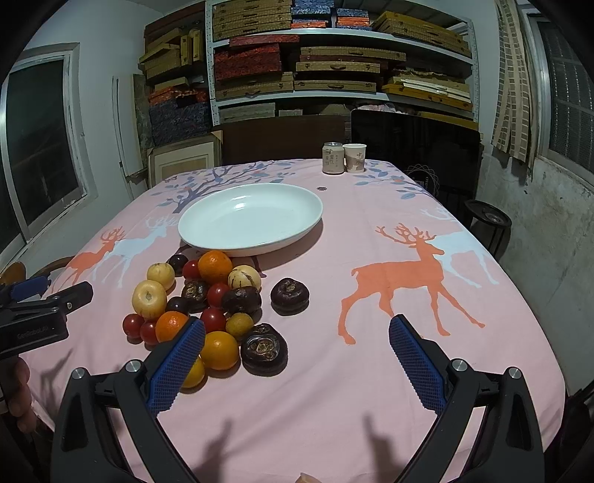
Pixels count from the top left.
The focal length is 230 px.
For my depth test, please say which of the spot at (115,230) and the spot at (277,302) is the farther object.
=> It would be the spot at (115,230).
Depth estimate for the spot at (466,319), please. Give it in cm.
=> 20.6 cm or so.
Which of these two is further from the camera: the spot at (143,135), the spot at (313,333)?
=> The spot at (143,135), I'd say.
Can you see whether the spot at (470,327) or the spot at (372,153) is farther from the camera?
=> The more distant is the spot at (372,153).
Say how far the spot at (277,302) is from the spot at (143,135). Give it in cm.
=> ~190.9 cm
